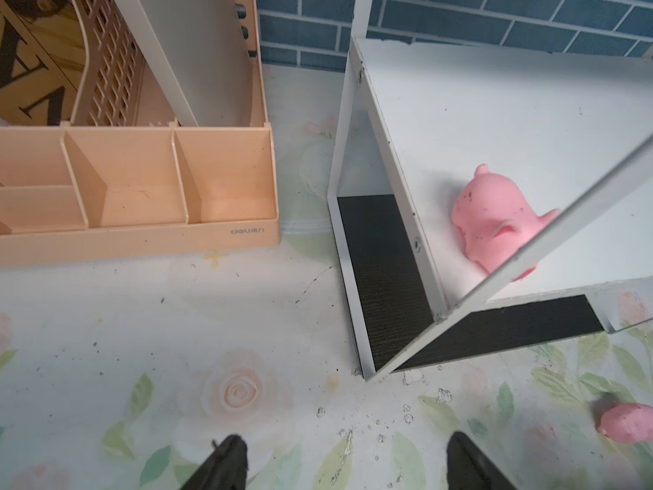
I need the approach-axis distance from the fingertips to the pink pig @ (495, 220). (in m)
Still 0.058 metres.
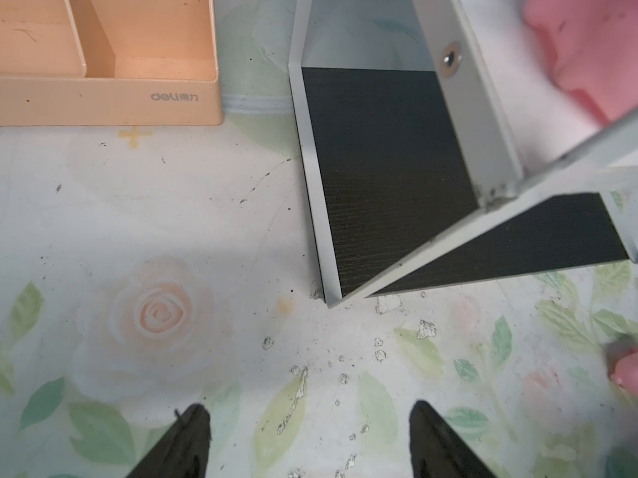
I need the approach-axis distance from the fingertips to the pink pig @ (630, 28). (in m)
Still 0.006 metres.
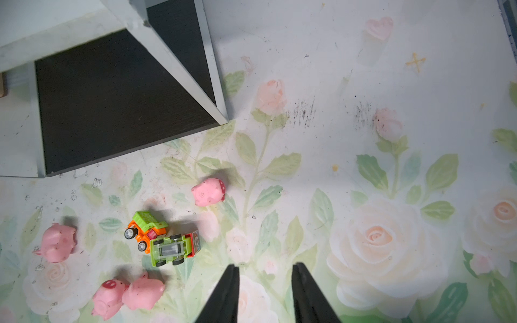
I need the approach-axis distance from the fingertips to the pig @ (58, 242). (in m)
Still 0.112 metres.
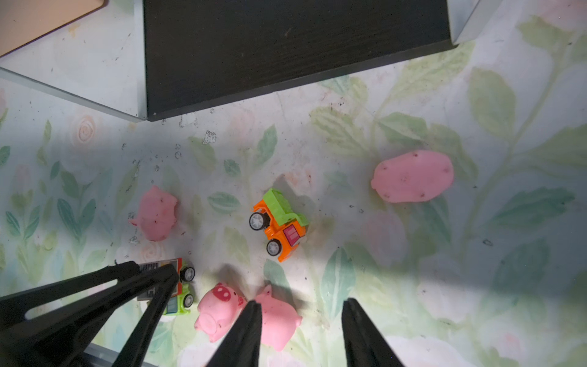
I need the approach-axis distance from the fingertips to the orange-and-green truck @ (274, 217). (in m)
Still 0.070 metres.
